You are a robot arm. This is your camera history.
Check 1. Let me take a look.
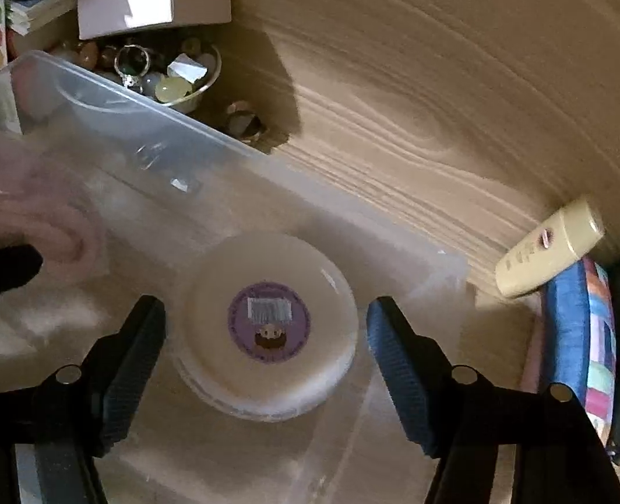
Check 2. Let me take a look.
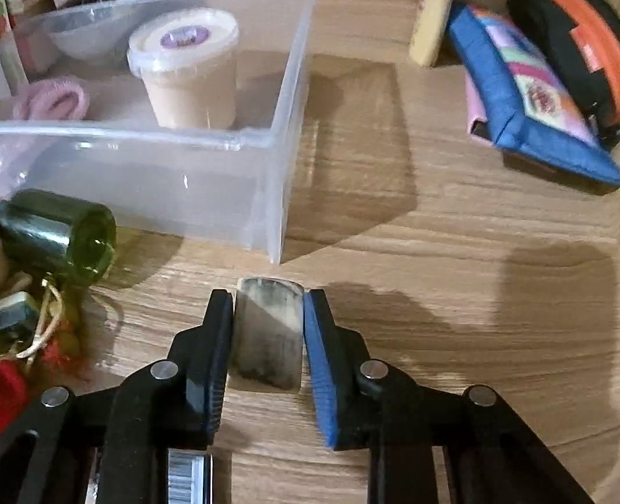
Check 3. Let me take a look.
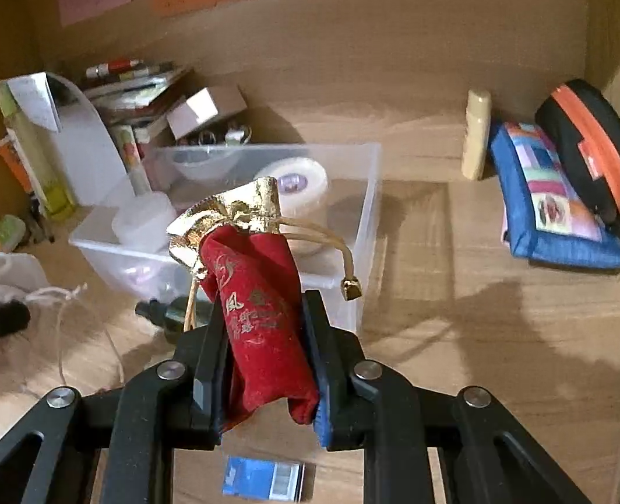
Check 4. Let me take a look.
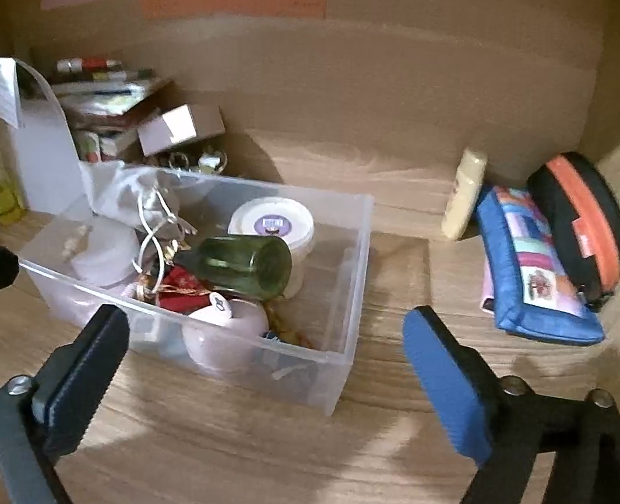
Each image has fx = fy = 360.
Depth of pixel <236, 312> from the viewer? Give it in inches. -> around 9.4in
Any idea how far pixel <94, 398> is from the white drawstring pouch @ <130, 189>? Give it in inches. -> around 8.9in
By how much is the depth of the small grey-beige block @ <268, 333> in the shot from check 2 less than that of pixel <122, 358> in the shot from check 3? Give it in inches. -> 6.1in
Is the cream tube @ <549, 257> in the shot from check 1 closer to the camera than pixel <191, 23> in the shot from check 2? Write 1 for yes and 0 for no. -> 0
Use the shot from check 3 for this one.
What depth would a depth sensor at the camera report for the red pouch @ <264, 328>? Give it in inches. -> around 3.3in
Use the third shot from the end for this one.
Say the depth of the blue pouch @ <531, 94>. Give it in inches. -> around 7.1in
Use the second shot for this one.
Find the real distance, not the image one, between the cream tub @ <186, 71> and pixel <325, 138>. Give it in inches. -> around 3.9in
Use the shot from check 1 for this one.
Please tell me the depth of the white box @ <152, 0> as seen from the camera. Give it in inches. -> around 5.2in
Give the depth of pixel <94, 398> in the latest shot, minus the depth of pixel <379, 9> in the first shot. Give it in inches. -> -3.9in
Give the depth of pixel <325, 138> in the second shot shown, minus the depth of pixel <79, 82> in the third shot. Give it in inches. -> -6.7in
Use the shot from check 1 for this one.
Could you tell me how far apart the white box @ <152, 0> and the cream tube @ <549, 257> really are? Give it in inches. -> around 11.6in
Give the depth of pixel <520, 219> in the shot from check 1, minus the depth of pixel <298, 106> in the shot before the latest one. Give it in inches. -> -6.1in
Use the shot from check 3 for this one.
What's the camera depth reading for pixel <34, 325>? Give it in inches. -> around 6.9in
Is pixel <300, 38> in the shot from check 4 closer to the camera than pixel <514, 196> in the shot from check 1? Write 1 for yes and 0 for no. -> 0
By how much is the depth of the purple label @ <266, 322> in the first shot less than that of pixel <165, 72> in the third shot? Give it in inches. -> 10.2in
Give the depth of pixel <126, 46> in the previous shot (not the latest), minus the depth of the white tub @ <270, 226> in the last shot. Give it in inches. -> 4.3in
